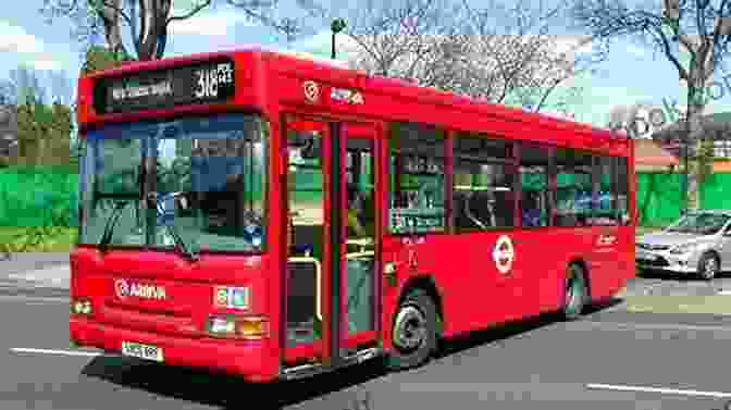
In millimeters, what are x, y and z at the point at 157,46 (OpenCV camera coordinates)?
(-5089, -3880, 19609)

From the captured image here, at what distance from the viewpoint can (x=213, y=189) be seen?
6504mm

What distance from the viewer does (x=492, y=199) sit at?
969 cm

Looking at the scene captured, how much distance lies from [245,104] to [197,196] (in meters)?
0.84

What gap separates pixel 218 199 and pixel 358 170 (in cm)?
158

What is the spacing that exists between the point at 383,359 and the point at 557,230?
396 centimetres

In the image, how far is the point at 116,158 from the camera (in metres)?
7.06

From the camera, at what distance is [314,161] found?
23.0ft

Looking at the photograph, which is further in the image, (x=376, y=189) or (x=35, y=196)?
(x=35, y=196)

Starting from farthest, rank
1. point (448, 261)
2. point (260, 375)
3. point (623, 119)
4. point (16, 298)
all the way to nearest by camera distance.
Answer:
point (623, 119) > point (16, 298) > point (448, 261) > point (260, 375)

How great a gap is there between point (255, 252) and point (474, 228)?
3720mm

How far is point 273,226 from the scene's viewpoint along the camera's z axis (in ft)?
21.1

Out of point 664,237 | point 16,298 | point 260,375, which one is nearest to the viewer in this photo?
point 260,375

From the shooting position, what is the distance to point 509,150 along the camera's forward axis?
33.0ft

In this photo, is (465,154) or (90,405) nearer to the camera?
(90,405)

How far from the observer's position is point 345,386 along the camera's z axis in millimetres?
7727

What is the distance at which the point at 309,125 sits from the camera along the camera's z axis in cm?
698

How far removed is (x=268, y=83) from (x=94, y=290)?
2467 millimetres

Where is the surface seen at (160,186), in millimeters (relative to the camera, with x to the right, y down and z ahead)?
(-1724, -156, 6750)

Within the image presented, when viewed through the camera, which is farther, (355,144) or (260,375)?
(355,144)

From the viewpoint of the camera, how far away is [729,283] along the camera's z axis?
17.6 meters

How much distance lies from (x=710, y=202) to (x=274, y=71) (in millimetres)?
26251

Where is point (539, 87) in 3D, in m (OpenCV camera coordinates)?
(6.68, -4.52, 30.89)
